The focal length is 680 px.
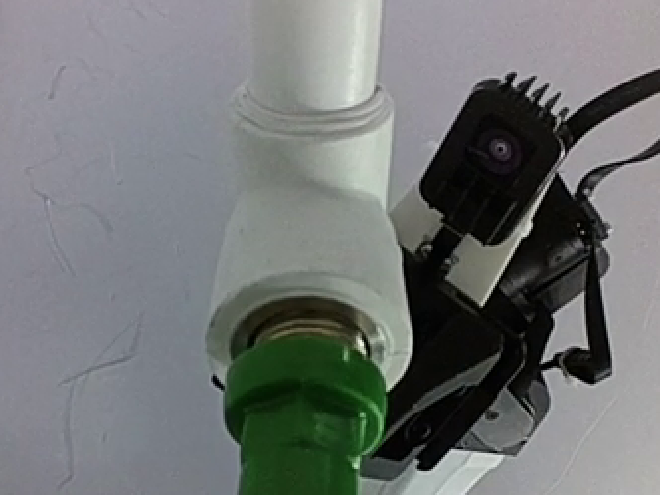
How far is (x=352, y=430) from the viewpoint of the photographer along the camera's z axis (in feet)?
0.329

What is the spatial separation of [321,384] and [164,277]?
25.61 inches

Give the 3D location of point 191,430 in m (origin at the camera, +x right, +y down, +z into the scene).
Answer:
(-0.150, 0.199, 0.708)

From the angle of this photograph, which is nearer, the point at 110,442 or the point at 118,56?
the point at 110,442

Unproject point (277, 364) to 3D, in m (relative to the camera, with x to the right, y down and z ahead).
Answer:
(-0.008, 0.018, 0.102)

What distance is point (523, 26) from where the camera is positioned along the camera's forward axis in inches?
30.88

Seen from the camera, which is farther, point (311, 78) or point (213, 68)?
point (213, 68)

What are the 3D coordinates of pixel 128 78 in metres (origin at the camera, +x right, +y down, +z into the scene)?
(-0.232, -0.199, 0.748)

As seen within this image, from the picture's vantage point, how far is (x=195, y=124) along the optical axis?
0.747 meters

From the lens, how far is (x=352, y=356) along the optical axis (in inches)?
4.15

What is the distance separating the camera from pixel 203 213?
2.414 ft

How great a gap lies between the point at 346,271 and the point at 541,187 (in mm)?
116

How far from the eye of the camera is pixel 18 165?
0.728 meters

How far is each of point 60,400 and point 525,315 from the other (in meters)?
0.569

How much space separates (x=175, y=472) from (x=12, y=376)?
0.711 feet

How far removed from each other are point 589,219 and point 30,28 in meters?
0.713

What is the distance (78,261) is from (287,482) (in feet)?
2.259

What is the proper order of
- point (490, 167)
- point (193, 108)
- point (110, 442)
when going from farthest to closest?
1. point (193, 108)
2. point (110, 442)
3. point (490, 167)

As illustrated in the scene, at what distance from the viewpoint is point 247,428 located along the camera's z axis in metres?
0.099

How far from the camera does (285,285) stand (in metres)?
0.115

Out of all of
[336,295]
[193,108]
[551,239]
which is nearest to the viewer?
[336,295]

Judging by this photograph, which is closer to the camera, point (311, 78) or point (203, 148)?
point (311, 78)

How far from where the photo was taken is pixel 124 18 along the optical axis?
0.756 m
